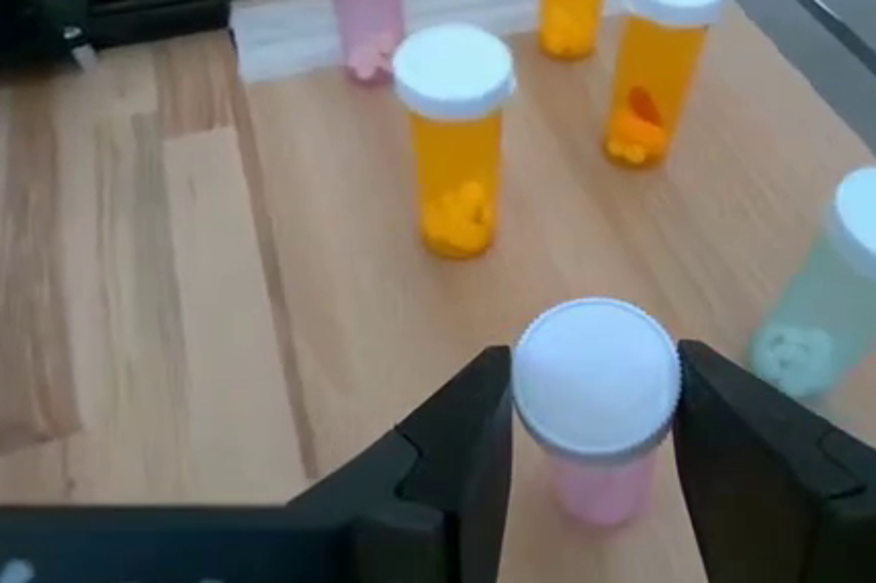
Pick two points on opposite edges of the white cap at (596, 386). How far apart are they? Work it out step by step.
Physical size ≈ 2.5 cm
Edges: (596, 299), (596, 459)
Size in the image = 459 - 299 = 160 px
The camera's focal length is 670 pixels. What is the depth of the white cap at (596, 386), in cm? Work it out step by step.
Distance from the camera = focal length * physical size / size in the image = 670 * 2.5 / 160 = 10.5 cm
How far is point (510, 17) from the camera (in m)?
0.258
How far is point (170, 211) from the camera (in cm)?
37.6
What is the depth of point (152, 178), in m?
0.390
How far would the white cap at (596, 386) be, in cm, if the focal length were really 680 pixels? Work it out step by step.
Distance from the camera = focal length * physical size / size in the image = 680 * 2.5 / 160 = 10.6 cm
